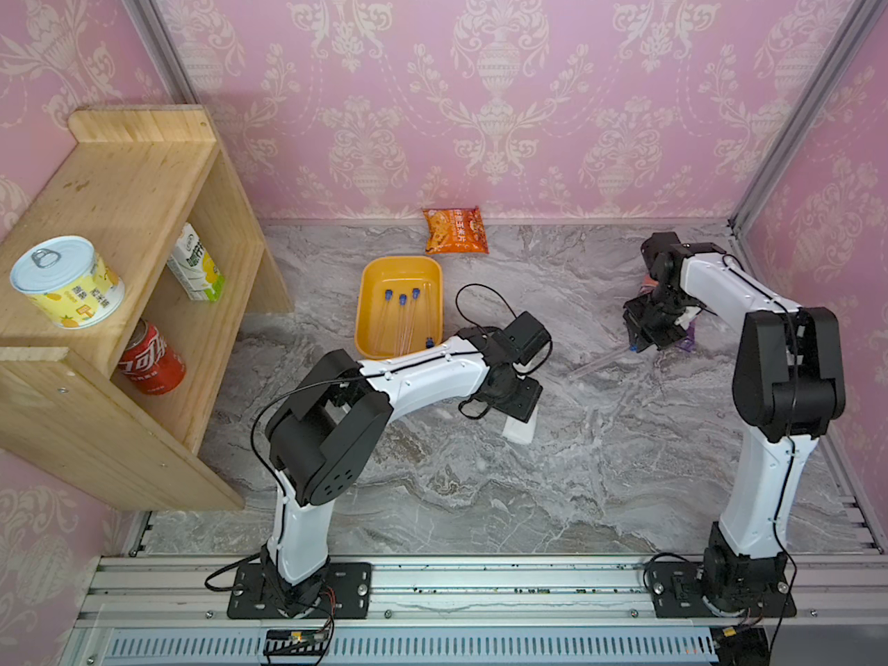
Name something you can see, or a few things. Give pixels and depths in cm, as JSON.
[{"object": "green white drink carton", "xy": [201, 281], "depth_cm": 78.6}, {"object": "yellow tin can", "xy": [94, 292], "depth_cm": 52.7}, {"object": "red cola can", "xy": [146, 361], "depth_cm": 66.2}, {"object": "wooden shelf unit", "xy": [95, 340], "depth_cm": 53.1}, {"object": "orange snack bag", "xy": [461, 229], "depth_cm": 116.6}, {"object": "aluminium base rail", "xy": [599, 605], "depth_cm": 74.4}]
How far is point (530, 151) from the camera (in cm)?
111.4
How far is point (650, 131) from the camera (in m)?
1.067
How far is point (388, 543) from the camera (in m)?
0.800
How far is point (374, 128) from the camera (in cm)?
106.4
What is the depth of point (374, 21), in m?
0.897
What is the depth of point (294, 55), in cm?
94.3
